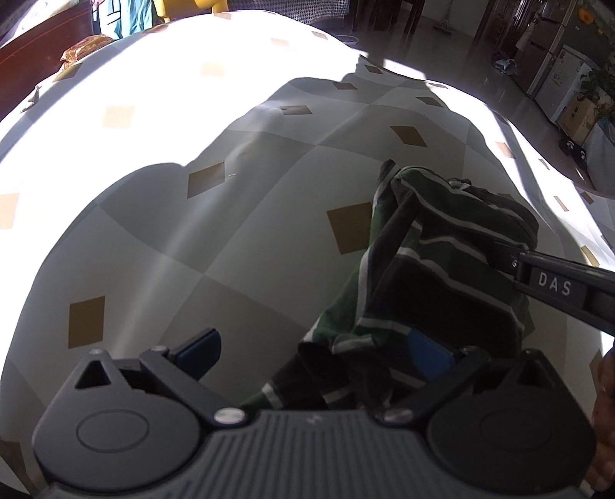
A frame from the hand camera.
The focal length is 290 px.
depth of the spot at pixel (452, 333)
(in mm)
182
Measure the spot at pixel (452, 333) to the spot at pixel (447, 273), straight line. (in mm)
45
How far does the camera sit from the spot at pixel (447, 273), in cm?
19.7
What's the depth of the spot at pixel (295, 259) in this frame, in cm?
21.5
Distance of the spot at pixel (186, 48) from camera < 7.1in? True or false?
False
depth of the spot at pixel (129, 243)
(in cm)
23.6
